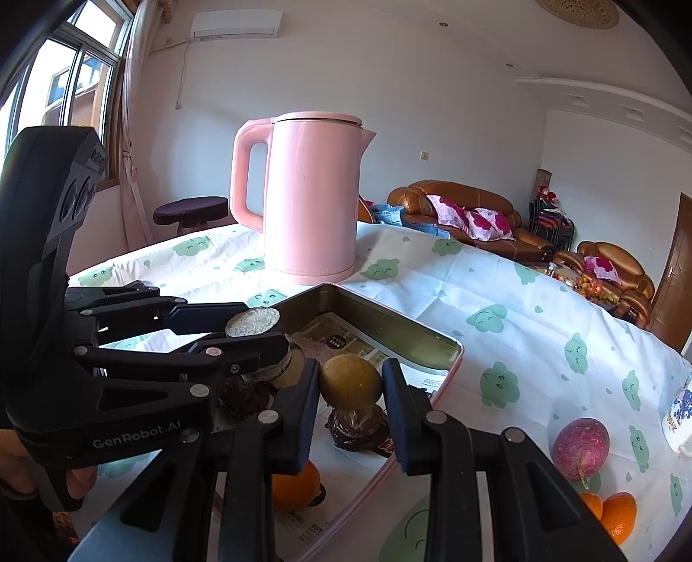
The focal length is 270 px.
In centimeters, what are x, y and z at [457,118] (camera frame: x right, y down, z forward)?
(127.6, -211.9, 242.3)

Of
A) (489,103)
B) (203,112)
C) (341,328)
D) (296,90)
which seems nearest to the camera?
(341,328)

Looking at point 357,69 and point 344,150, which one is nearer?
point 344,150

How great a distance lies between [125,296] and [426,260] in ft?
1.241

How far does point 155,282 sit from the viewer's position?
12.24 inches

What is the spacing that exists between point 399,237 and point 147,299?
0.380 m

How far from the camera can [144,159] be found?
5.176 feet

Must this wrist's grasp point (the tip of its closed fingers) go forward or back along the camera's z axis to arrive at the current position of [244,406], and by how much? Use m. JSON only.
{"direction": "forward", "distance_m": 0.022}

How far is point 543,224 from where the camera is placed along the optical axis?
299.3 cm

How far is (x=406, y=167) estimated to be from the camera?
2549 mm

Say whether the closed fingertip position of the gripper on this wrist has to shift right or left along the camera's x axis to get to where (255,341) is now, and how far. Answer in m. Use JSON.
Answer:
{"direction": "left", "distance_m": 0.047}

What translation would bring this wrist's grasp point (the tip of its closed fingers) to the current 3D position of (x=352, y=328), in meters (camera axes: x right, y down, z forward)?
(0.002, -0.005, 0.141)

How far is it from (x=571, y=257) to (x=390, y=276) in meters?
3.326

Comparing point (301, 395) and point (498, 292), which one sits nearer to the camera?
point (301, 395)

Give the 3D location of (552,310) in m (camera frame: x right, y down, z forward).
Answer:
(0.289, 0.018, 0.297)

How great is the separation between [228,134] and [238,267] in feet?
7.108

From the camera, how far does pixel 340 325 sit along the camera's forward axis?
0.272 m

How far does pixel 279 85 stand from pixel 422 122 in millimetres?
1544

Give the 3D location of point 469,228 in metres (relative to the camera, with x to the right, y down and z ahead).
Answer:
(1.148, -0.662, 2.308)

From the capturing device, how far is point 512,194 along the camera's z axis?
10.535 feet

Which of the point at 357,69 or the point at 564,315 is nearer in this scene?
the point at 564,315

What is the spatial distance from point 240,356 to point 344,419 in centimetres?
8.1

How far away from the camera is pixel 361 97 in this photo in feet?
6.637

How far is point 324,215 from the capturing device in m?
0.326

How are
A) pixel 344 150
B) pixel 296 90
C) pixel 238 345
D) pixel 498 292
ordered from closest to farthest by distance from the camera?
pixel 238 345 < pixel 344 150 < pixel 498 292 < pixel 296 90

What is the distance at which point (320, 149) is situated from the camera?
11.13 inches

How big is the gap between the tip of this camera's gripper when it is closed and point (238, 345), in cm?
5.7
